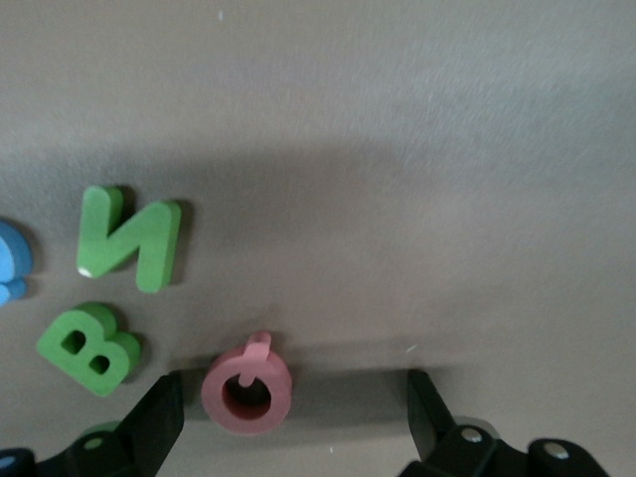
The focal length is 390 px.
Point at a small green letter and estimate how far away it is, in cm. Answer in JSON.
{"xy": [82, 342], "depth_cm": 14.0}
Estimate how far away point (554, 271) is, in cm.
13.2
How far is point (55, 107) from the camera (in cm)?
12.4
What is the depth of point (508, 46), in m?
0.12
